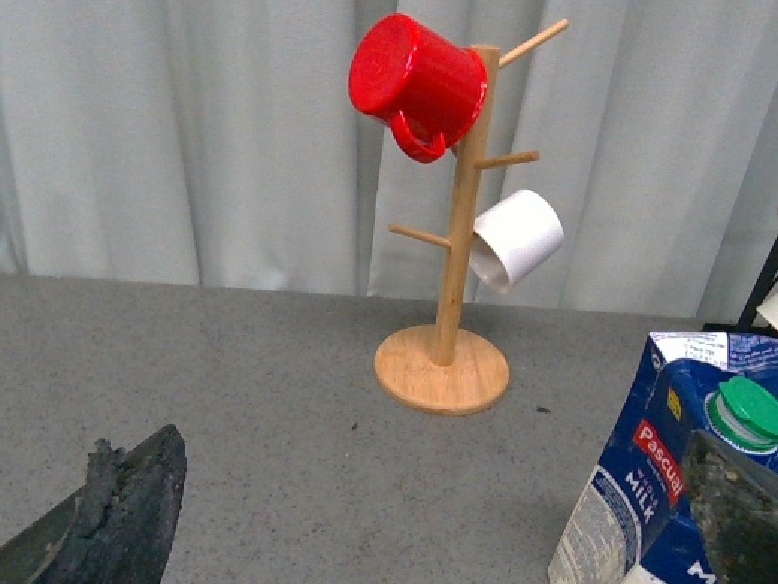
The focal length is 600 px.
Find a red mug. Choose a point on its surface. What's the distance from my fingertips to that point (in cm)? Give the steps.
Where the fingertips would meet: at (434, 446), depth: about 10.2 cm
Red mug: at (423, 84), depth: about 37.6 cm
Forward = object depth - fingertip depth = 37.6 - 10.2 = 27.4 cm
Right of the fingertips: about 2.1 cm
Down from the fingertips: about -17.9 cm
Total distance = sqrt(forward^2 + right^2 + down^2) = sqrt(27.4^2 + 2.1^2 + (-17.9)^2) = 32.8 cm
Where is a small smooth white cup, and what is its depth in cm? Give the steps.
Location: (518, 232)
Edges: (487, 210), (535, 264)
Apparent size = sqrt((535 - 487)^2 + (264 - 210)^2) = 72 px
Real size: about 6.1 cm
Distance from the camera = focal length * real size / apparent size = 600 * 6.1 / 72 = 50.8 cm
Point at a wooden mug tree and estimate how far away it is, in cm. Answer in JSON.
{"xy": [439, 368], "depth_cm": 56.8}
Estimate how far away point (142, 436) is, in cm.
48.8
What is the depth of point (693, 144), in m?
0.585
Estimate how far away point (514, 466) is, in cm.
48.4
